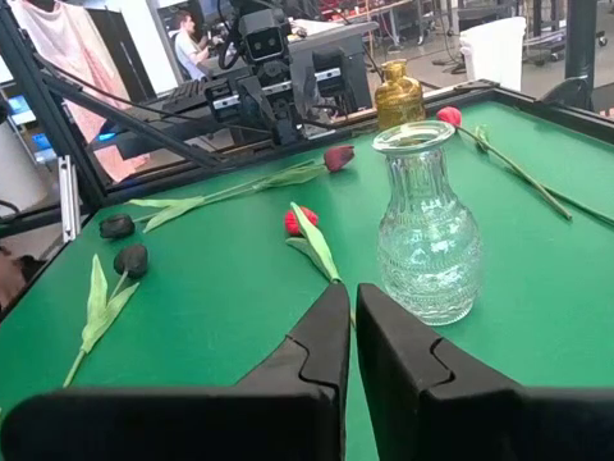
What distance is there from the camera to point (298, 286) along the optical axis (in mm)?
379

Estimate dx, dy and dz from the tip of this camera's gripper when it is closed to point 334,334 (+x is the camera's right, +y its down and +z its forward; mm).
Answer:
(-7, 0, -34)

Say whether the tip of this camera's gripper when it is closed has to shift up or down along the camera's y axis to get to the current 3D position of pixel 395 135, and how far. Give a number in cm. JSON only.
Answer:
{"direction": "up", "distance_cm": 7.9}

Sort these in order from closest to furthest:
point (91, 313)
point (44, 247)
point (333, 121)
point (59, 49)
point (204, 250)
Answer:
point (91, 313)
point (204, 250)
point (44, 247)
point (333, 121)
point (59, 49)

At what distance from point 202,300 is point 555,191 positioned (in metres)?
0.359

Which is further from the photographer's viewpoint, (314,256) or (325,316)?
(314,256)

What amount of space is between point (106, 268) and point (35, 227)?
34.9 cm

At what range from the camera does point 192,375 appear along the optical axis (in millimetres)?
311

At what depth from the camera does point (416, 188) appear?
24.9 cm

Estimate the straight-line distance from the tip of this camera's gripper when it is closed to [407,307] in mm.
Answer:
196

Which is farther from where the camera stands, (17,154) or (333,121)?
(17,154)

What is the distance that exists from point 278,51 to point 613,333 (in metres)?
0.467

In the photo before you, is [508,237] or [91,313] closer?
[508,237]

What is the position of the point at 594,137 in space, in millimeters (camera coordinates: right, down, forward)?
(343, -111, 485)

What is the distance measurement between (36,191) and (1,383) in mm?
4596

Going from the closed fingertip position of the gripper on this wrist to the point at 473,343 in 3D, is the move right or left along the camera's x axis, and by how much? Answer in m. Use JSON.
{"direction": "right", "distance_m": 0.098}

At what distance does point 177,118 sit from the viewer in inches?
40.09

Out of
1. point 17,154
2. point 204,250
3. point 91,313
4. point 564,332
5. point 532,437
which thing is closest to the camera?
point 532,437

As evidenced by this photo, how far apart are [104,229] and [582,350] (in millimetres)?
571

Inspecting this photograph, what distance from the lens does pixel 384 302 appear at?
0.297 feet

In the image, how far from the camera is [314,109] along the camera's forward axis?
745 mm

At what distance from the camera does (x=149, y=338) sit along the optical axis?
14.47 inches

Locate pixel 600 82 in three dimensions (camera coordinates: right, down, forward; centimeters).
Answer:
(222.3, -111.9, 306.9)

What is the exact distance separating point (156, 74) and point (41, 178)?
168.2cm

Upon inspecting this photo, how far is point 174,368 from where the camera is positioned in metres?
0.325

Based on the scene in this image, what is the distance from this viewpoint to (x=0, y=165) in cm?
393.3

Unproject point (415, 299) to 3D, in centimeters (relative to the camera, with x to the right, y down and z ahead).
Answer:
(7.4, 4.7, 28.1)
